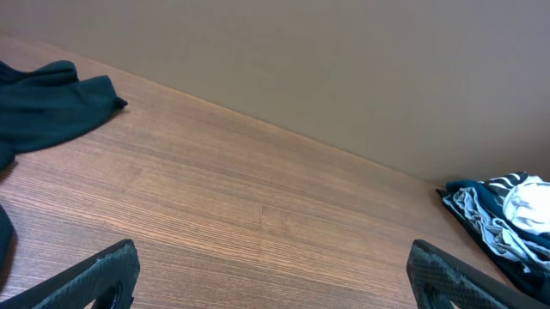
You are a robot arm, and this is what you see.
The black cloth at (56, 106) within 200 millimeters of the fingers' ends?
no
